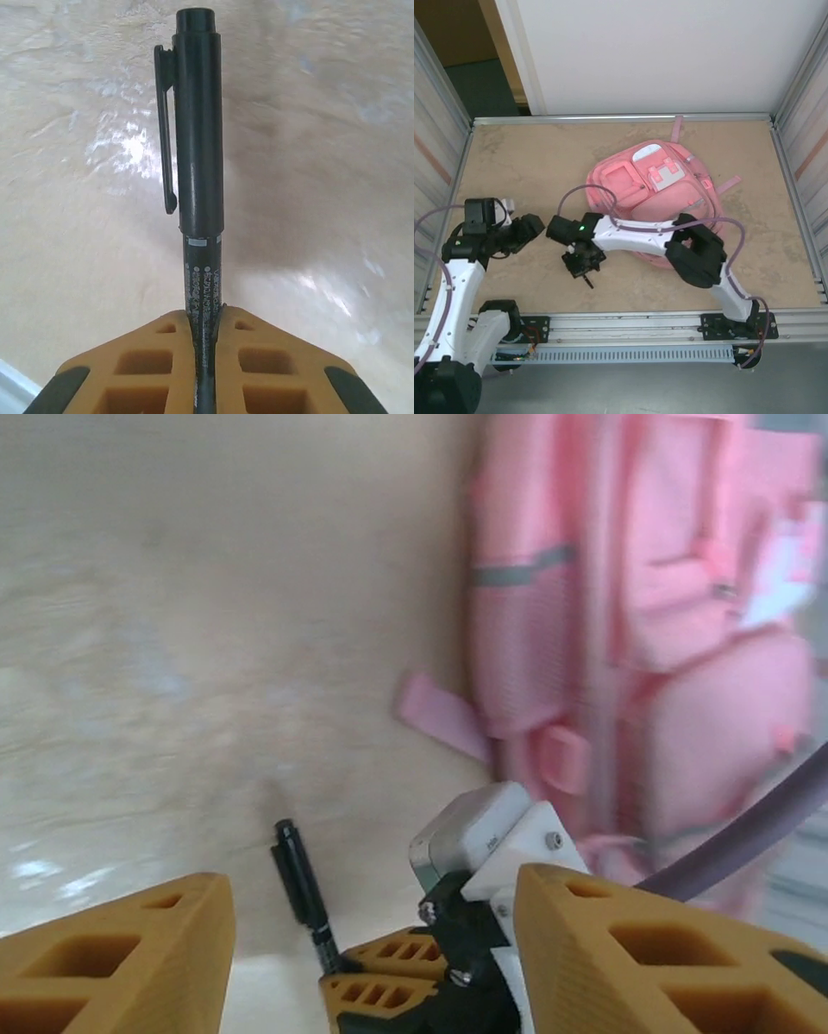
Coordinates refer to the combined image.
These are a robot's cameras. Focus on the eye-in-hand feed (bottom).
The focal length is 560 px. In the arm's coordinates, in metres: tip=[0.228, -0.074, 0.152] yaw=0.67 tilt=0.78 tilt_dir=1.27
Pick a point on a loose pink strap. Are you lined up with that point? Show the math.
Loose pink strap: at (441, 716)
Going straight down, the gripper lands at: (124, 765)
Offset right in the image ≈ 0.165 m
Offset up in the image ≈ 0.008 m
Image right, in the arm's axes = (cos(yaw), sin(yaw)) = (cos(0.67), sin(0.67)) = (0.784, 0.621)
Image up, in the arm's axes = (-sin(yaw), cos(yaw)) = (-0.621, 0.784)
Move = offset right × image right + offset up × image up = 0.165 × (0.784, 0.621) + 0.008 × (-0.621, 0.784) = (0.124, 0.109) m
Target = tip + move = (0.228, -0.074) + (0.124, 0.109) = (0.352, 0.035) m
Distance to move = √(0.124² + 0.109²) = 0.165 m
Lined up (within 0.02 m)? 0.165 ≥ 0.02, so no
